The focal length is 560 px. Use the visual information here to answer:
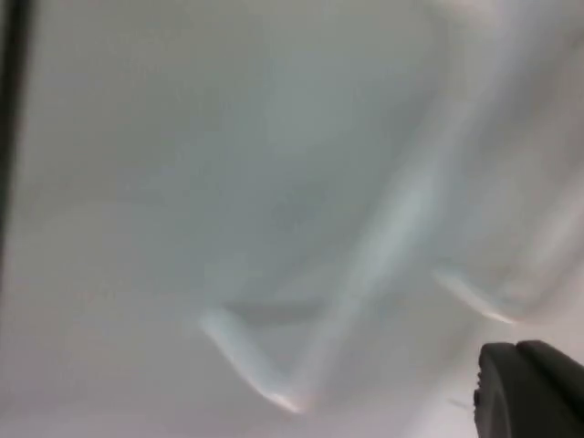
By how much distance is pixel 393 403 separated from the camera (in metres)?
0.206

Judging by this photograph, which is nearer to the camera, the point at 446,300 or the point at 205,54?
the point at 205,54

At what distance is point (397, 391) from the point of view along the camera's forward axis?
20.4 cm

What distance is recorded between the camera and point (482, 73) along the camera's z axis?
6.38 inches

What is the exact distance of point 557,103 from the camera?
0.566ft

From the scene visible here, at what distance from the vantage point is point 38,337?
141mm

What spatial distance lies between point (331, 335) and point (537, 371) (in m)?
0.089

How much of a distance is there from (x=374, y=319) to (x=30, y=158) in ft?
0.388

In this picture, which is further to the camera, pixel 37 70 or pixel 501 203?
pixel 501 203

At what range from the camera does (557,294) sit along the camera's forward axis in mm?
181

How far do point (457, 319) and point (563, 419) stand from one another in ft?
0.366

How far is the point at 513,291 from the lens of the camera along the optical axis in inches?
7.55

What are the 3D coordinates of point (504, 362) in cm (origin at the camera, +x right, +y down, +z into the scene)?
(3.9, 2.5, 10.6)

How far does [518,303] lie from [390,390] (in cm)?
5.4

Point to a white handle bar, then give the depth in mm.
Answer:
(365, 265), 179 mm

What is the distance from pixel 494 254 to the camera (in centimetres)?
18.9

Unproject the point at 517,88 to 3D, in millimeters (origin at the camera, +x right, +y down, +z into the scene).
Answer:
(67, -42, 171)

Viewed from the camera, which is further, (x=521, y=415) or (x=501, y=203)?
(x=501, y=203)
